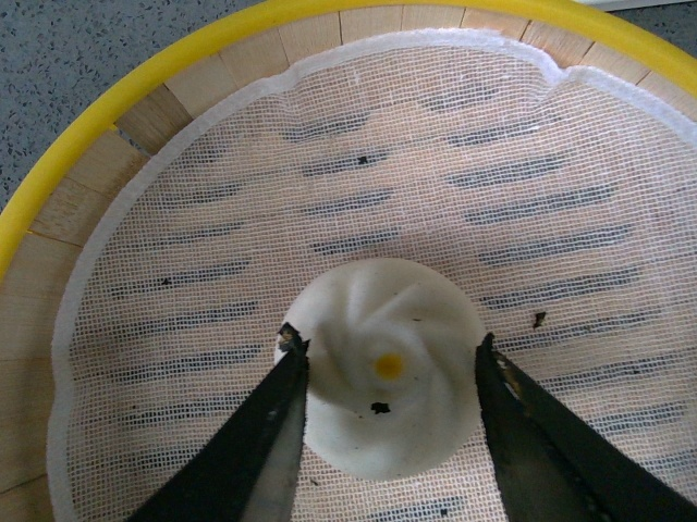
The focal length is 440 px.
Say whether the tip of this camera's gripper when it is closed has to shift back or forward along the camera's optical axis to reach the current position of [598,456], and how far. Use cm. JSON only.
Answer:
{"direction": "back", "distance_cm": 3.7}

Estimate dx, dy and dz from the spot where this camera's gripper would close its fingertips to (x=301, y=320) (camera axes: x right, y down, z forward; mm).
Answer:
(-20, -8, 5)

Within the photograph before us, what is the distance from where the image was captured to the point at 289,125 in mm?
136

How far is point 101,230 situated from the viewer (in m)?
0.123

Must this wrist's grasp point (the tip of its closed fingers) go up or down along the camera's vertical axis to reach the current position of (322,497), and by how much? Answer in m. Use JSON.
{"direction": "down", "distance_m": 0.044}

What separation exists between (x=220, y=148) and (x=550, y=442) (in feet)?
0.384

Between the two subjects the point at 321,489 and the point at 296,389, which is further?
the point at 321,489

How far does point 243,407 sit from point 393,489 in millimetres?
68

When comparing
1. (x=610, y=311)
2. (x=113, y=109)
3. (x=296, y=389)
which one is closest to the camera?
(x=296, y=389)

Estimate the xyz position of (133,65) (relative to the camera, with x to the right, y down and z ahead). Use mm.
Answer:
(-89, -84, 179)

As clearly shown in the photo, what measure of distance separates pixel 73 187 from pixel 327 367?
0.079 metres

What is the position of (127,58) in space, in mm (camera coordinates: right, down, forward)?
(-92, -88, 180)

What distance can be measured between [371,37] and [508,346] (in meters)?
0.098

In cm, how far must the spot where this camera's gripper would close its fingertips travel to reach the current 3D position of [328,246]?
4.6

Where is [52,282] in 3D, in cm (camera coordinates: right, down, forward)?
(-7.8, 0.4, 11.4)

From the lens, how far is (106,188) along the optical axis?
11.9 centimetres

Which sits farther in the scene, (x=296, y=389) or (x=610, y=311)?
(x=610, y=311)

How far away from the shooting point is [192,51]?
0.109 meters

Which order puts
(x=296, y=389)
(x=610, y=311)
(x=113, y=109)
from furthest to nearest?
(x=610, y=311) > (x=113, y=109) > (x=296, y=389)

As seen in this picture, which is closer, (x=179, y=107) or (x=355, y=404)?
(x=355, y=404)

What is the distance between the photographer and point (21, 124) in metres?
0.177

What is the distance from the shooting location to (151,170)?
0.416ft

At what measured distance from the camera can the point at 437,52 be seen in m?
0.126

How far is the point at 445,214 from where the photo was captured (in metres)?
0.135

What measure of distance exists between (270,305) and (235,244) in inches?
0.87

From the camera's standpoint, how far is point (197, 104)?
0.122m
